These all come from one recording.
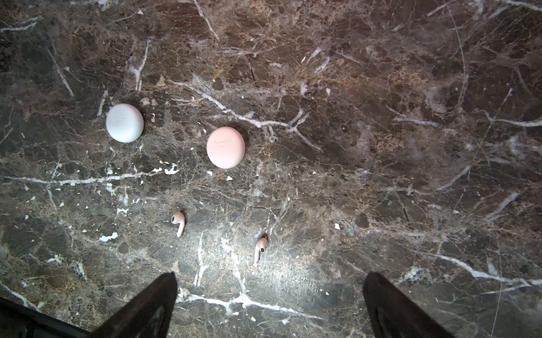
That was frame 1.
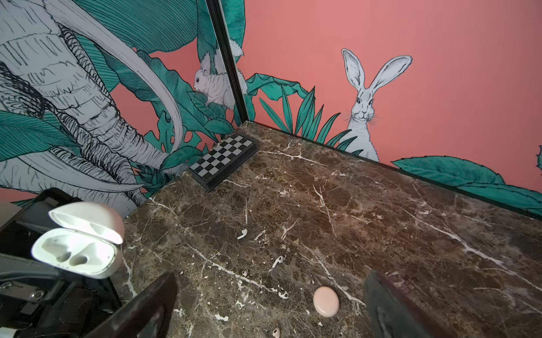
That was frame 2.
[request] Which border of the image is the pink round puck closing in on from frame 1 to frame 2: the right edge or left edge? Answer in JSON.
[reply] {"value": "right edge"}
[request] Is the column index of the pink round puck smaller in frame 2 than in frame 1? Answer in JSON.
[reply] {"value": "no"}
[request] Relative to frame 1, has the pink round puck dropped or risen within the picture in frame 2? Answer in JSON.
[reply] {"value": "dropped"}
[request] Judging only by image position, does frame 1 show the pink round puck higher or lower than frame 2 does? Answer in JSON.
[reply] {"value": "higher"}
